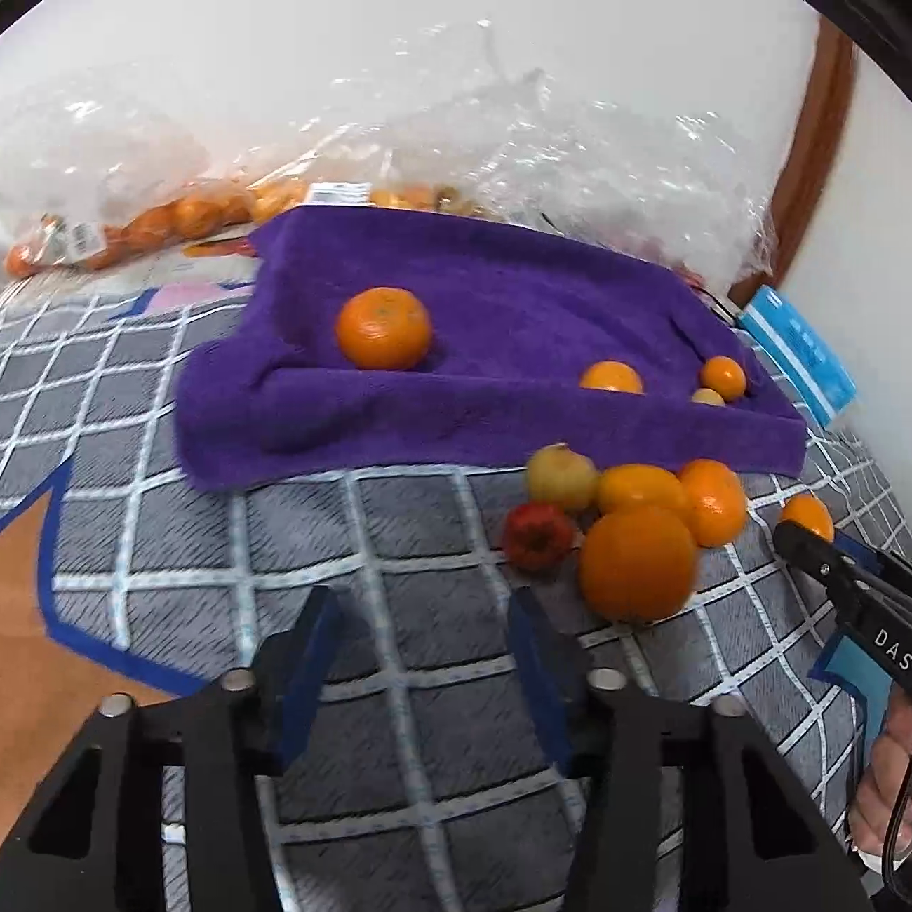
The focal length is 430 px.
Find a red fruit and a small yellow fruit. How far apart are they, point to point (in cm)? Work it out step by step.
Red fruit: at (540, 533), depth ≈ 13.7 cm
Small yellow fruit: at (560, 476), depth ≈ 14.8 cm
Offset in the image plane ≈ 2.1 cm
Depth offset = 14.8 − 13.7 = 1.1 cm
Total distance = √(offset in the image plane² + depth offset²) = √(2.1² + 1.1²) = 2.4 cm
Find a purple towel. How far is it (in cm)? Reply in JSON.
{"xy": [525, 309], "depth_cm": 26.0}
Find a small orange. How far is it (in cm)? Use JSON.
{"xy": [384, 330], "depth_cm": 17.0}
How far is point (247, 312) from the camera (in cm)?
15.9
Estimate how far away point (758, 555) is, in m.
0.17
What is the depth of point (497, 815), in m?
0.09
